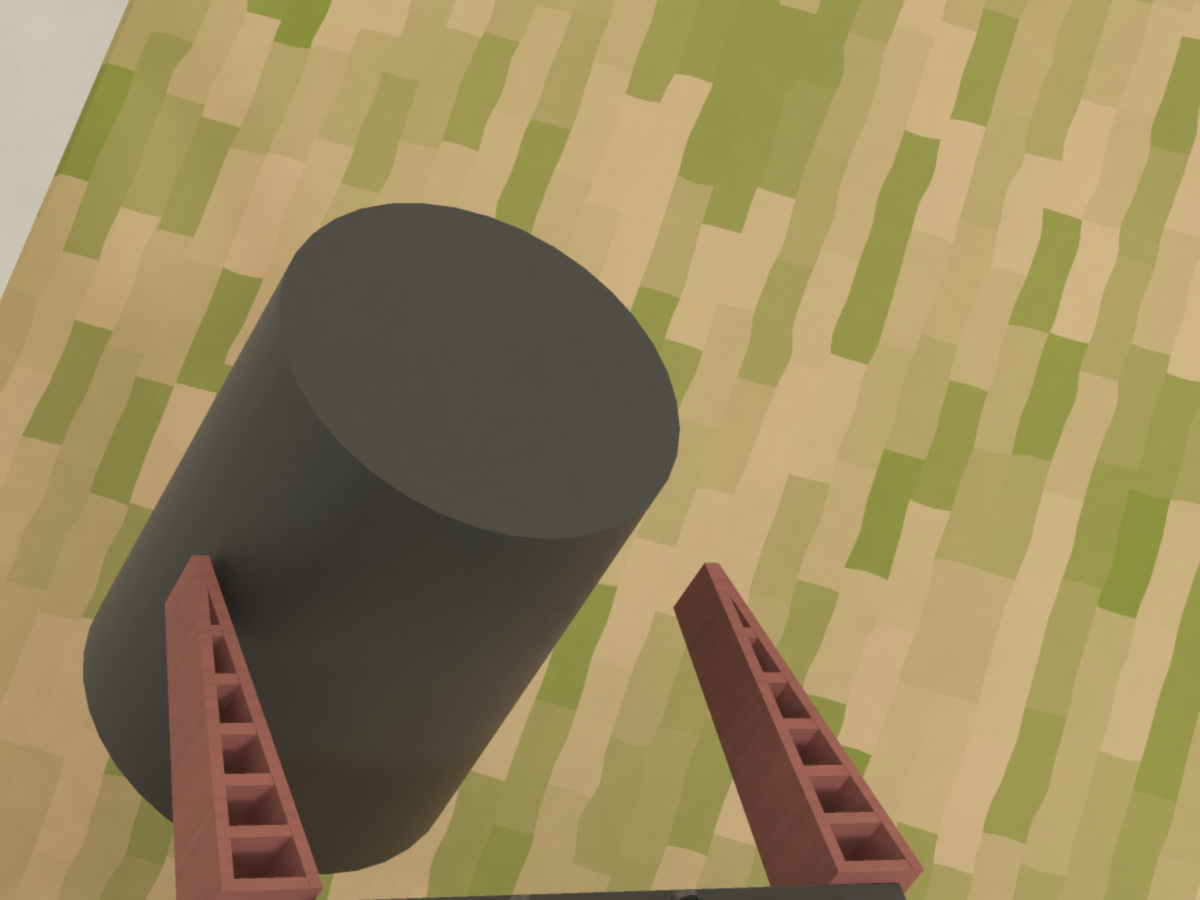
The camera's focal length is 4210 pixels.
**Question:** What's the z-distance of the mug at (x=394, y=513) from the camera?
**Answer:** Roughly 72 cm.

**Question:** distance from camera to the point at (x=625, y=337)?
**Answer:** Roughly 77 cm.

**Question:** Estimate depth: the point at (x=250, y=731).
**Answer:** Roughly 73 cm.

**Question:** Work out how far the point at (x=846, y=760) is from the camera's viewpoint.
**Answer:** Roughly 79 cm.

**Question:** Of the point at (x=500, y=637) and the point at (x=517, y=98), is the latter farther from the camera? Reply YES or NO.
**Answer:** YES.

